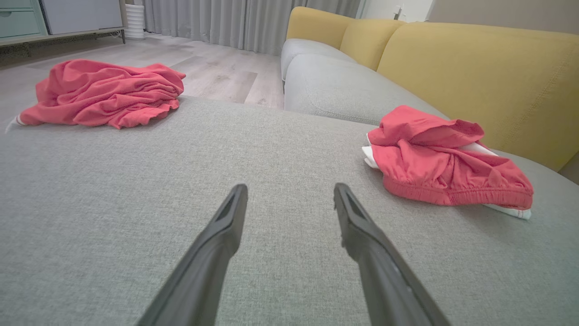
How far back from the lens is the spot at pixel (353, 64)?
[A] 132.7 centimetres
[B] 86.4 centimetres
A
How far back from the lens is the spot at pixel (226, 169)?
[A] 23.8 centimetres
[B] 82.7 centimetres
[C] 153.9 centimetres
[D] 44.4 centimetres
A
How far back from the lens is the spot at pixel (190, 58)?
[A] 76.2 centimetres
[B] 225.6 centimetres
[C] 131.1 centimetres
B
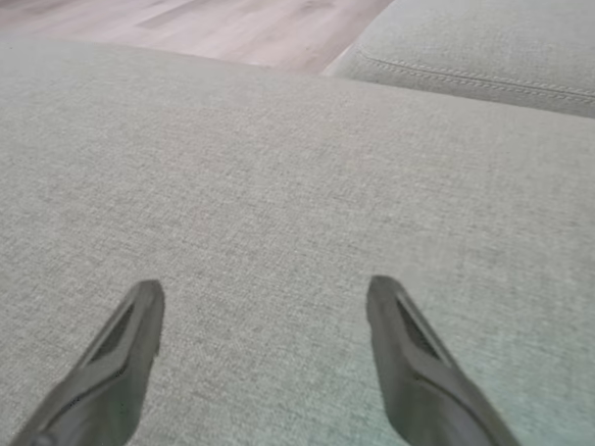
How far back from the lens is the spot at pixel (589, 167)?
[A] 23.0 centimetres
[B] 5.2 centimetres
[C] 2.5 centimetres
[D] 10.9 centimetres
A
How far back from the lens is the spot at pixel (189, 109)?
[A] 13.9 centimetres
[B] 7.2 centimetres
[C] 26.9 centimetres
C
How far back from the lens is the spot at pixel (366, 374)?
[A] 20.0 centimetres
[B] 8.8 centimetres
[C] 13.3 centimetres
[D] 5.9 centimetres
C
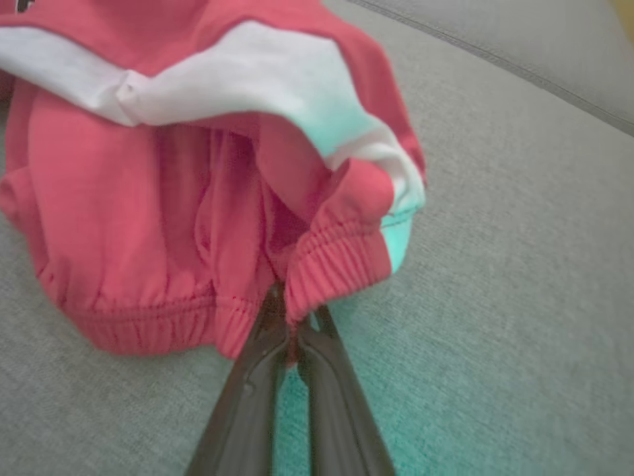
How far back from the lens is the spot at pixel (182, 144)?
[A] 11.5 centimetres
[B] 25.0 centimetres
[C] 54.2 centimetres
A
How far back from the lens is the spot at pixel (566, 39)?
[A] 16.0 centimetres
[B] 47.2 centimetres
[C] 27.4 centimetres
B
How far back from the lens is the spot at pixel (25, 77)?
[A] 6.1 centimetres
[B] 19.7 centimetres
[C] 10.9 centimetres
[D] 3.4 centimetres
C
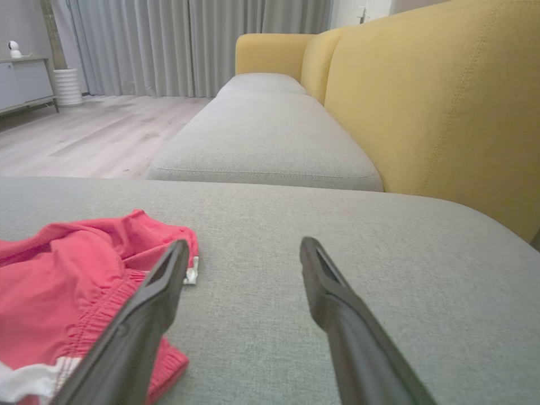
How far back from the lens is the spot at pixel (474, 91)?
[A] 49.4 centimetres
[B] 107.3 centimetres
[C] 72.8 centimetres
A
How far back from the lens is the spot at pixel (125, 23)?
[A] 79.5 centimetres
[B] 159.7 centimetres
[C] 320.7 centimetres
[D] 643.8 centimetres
C
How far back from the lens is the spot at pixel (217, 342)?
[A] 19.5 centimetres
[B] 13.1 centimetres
A
